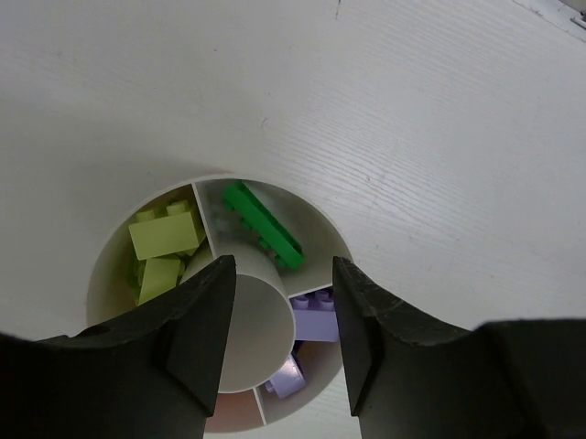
Q1. What is the camera-relative position of the white divided cup, in cm, with the axes x right, y down, z forward?
A1. (-1.8, 5.8, 18.8)

